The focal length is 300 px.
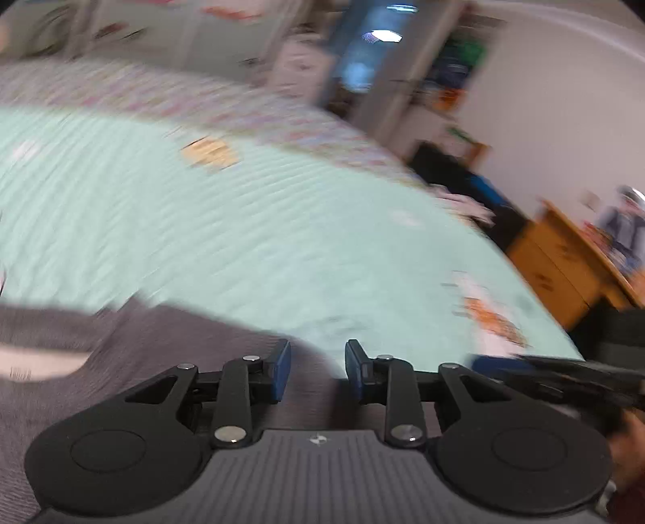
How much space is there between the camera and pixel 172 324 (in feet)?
0.52

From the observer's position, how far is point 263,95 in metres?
0.93

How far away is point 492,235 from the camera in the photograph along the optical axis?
105.0 cm

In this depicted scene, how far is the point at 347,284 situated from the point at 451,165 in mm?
1507

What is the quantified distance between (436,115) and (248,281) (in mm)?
2469

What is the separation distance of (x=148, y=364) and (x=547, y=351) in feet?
1.72

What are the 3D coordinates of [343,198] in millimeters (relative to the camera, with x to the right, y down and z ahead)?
(38, -112, 432)

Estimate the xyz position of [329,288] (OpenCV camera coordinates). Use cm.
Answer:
(1.1, 1.2, 25.7)

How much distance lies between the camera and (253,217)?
11.44 inches

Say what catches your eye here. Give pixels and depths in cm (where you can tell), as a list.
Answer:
- grey garment [133,347]
- mint-green quilt [242,226]: 27.1 cm
- wooden cabinet [560,262]: 89.1 cm

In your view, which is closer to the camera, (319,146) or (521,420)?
(521,420)

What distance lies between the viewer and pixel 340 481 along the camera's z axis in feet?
0.17

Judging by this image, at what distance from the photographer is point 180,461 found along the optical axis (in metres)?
0.05

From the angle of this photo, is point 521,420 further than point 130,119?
No

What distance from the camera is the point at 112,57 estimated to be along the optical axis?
1158mm

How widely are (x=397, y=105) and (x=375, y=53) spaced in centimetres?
136.3

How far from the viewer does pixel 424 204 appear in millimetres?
638

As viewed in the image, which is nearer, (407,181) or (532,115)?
(407,181)
